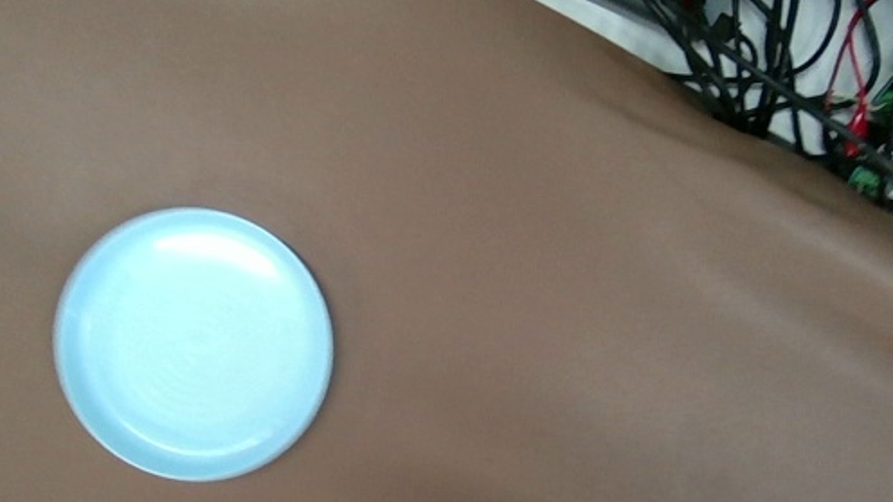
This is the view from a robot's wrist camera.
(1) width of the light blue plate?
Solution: 7.4 inches
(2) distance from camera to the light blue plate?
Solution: 19.2 inches
